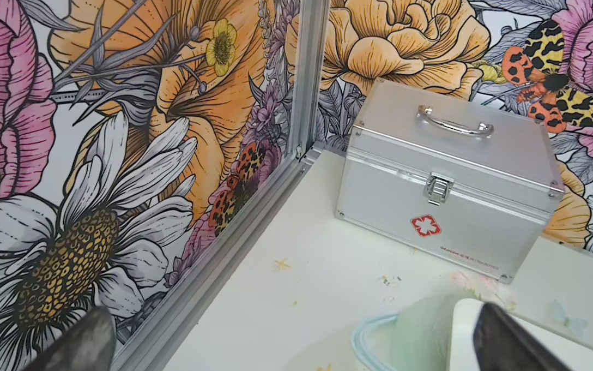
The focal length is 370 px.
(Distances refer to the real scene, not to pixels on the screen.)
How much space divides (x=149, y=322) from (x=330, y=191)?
1.020ft

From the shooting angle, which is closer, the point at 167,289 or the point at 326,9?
the point at 167,289

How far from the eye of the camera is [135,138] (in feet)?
1.149

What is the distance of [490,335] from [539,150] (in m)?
0.463

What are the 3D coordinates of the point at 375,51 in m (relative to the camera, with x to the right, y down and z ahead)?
(0.132, -0.212, 0.585)

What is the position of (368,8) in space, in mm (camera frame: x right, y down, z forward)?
(115, -266, 551)

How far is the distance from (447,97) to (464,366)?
333 millimetres

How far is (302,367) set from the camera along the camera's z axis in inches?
16.97

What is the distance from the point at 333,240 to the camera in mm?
550

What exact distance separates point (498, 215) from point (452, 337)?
147mm

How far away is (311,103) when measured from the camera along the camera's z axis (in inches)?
27.10

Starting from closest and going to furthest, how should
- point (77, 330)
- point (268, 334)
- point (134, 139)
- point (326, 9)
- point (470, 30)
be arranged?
1. point (77, 330)
2. point (134, 139)
3. point (268, 334)
4. point (470, 30)
5. point (326, 9)

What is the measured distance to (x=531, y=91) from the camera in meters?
0.509

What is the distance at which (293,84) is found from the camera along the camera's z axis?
2.108 feet

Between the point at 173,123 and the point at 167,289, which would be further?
the point at 167,289

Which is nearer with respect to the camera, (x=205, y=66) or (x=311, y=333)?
(x=205, y=66)

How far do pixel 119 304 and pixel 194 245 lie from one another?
12.3 cm

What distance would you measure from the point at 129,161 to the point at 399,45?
428 mm

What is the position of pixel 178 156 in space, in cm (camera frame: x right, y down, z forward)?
(-13.6, -3.3, 42.3)

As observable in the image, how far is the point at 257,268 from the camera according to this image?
511 mm

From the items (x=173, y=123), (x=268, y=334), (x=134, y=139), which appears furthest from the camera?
(x=268, y=334)

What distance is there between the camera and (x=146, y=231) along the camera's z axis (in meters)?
0.428

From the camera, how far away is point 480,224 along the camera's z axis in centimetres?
48.1
